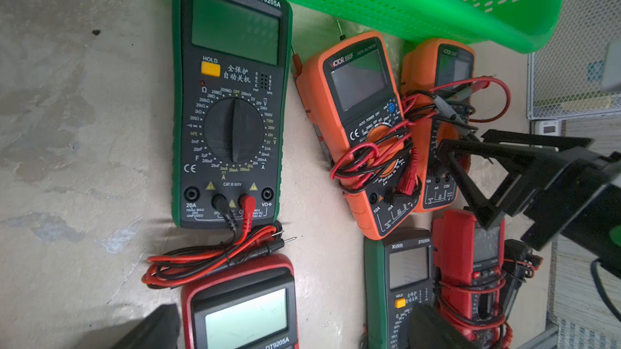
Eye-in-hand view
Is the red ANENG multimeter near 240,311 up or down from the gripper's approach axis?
Down

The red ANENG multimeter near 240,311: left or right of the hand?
Left

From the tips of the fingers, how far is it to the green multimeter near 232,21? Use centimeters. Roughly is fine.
18cm

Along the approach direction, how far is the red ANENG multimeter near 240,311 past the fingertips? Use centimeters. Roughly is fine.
5cm

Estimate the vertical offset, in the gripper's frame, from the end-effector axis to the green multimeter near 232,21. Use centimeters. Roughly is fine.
Up by 10cm

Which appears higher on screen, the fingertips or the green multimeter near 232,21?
The green multimeter near 232,21

